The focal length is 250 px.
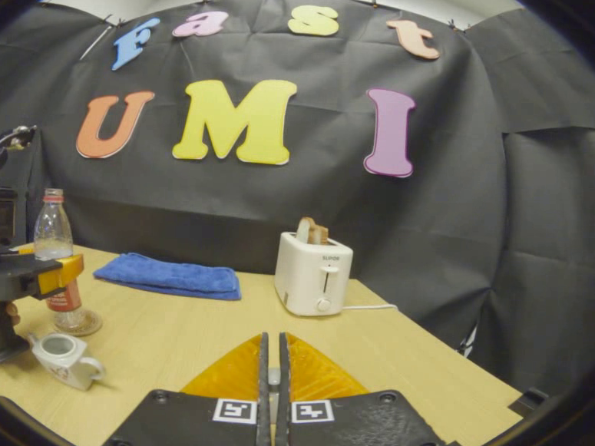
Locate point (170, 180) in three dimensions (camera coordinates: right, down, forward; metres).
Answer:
(-0.365, -0.151, 0.670)

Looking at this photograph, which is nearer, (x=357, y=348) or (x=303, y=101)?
(x=357, y=348)

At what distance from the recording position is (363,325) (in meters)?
0.44

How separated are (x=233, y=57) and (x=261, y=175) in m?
0.48

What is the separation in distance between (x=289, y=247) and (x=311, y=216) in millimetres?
191

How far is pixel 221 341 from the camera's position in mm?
351

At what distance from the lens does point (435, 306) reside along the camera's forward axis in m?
0.64

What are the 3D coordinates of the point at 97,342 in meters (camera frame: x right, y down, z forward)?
(-0.291, 0.196, 0.243)

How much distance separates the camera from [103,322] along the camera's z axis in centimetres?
30.2

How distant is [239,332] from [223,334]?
1.09 inches

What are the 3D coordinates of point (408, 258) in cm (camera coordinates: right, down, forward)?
(30.9, 10.4, 65.4)

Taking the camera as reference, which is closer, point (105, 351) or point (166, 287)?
point (105, 351)

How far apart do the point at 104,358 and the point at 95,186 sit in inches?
27.09

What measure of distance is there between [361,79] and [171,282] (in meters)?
0.81

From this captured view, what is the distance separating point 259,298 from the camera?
21.41 inches

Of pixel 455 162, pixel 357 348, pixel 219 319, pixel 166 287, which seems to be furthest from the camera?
pixel 455 162

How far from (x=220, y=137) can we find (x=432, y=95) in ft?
2.13

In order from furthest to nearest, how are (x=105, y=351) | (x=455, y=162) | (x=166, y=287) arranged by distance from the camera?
(x=455, y=162)
(x=166, y=287)
(x=105, y=351)

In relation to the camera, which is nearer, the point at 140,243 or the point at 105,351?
the point at 105,351

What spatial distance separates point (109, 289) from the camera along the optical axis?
0.44m

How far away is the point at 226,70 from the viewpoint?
25.48 inches

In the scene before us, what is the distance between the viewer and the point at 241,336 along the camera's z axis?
375 mm

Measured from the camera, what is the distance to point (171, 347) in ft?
0.99
